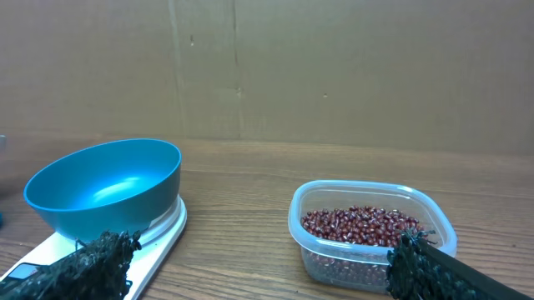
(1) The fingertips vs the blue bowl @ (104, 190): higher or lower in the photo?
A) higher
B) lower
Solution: B) lower
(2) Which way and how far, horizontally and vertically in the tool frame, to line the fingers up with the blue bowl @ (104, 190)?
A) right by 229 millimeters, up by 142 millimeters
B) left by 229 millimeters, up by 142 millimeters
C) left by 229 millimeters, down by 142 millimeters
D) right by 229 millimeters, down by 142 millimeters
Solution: C) left by 229 millimeters, down by 142 millimeters
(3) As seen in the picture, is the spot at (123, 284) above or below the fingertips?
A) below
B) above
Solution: A) below
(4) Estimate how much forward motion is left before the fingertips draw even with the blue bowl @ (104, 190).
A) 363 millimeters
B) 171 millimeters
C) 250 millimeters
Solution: C) 250 millimeters
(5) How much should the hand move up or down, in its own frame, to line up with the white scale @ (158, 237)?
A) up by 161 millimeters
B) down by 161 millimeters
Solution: B) down by 161 millimeters
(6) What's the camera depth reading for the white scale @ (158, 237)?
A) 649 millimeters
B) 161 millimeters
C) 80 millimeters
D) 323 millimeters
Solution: D) 323 millimeters
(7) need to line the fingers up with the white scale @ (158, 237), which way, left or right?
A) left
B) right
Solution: A) left
